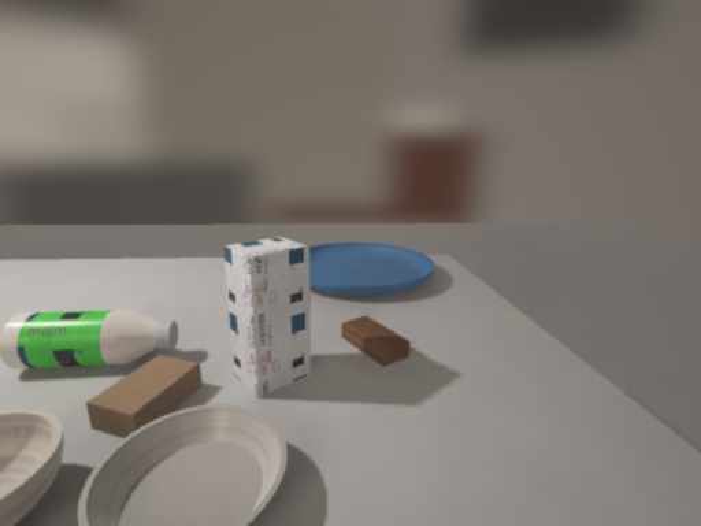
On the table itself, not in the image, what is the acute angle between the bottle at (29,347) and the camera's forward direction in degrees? 83
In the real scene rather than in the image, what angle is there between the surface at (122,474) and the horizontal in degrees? 57
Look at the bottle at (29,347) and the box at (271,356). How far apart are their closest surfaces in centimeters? 7.3
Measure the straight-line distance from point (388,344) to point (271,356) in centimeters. 12.9
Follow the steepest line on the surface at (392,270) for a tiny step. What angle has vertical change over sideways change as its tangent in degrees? 0
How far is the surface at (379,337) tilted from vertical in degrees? 89
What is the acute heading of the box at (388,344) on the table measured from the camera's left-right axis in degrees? 55
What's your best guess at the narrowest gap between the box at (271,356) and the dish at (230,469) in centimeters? 4.6
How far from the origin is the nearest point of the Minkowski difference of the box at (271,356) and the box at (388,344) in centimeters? 7.0
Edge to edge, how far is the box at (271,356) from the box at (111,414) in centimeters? 3.2
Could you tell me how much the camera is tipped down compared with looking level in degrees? 17
